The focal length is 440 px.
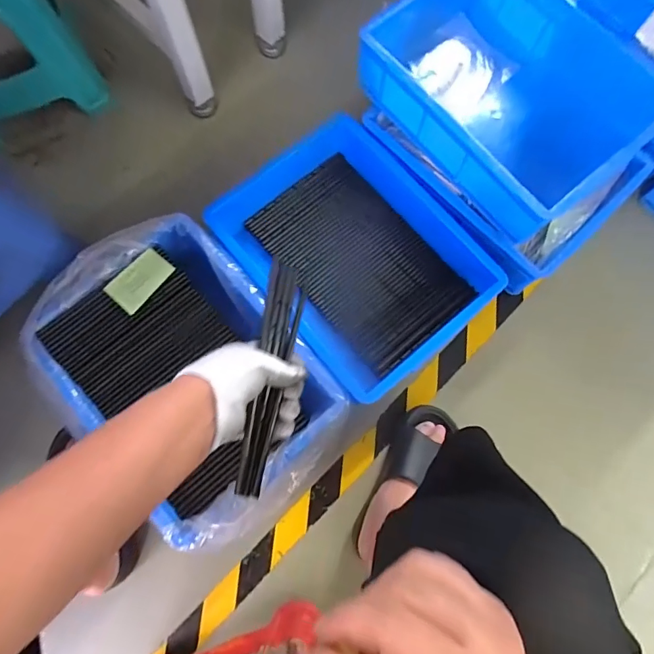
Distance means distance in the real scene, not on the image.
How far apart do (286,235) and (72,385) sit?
0.42m

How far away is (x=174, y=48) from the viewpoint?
2.339 feet

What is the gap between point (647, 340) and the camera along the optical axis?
0.94 metres

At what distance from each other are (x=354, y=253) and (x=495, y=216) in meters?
0.25

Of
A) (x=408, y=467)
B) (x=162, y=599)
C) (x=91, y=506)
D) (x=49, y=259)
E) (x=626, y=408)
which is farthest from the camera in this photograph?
(x=626, y=408)

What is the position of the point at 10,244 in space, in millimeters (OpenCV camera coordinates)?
(-540, -141, 750)

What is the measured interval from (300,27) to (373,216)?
439 mm

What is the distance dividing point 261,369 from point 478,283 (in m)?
0.47

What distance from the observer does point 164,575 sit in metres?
0.71

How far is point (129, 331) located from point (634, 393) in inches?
40.03

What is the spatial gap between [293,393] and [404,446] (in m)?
0.29

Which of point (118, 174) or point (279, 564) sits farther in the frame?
point (118, 174)

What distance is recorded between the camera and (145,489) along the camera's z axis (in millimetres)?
294

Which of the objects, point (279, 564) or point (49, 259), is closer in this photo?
point (279, 564)

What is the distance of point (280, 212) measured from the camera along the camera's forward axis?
79.4cm

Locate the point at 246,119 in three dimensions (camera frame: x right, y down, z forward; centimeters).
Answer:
(-17.2, -44.4, 94.2)

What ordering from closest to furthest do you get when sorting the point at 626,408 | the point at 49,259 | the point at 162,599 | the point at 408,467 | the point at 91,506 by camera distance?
the point at 91,506
the point at 408,467
the point at 162,599
the point at 49,259
the point at 626,408

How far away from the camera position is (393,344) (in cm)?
73.0

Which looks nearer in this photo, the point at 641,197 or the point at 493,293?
the point at 493,293

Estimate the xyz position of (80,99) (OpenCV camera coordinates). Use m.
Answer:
(-0.450, -0.416, 0.804)

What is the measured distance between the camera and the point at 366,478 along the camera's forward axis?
707 millimetres

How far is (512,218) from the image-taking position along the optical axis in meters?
0.66

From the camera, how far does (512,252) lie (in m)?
0.71
